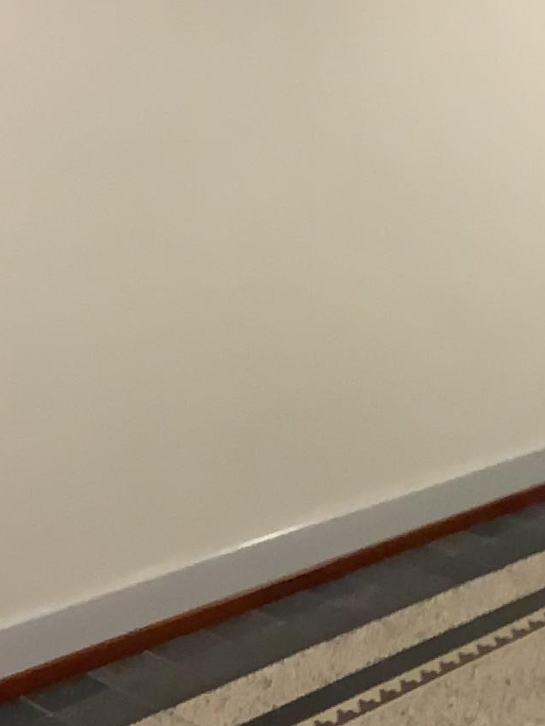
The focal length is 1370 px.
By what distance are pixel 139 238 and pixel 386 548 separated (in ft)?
5.00

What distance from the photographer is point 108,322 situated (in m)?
3.83

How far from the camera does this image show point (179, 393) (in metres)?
4.04

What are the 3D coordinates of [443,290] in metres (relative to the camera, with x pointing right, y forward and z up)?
(0.60, 4.76, 0.25)

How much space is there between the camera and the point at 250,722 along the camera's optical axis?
11.4 feet

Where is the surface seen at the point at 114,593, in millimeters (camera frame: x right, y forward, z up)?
(-445, 3935, -648)

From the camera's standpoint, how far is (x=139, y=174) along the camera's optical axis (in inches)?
151

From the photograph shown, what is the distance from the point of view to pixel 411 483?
476 centimetres

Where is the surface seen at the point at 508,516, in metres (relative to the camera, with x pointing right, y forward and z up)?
(0.86, 5.03, -0.56)

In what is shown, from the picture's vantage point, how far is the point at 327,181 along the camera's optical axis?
435cm

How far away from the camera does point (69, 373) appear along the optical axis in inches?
148

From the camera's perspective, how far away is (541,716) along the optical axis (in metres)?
3.45

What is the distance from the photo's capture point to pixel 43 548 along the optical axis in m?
3.77
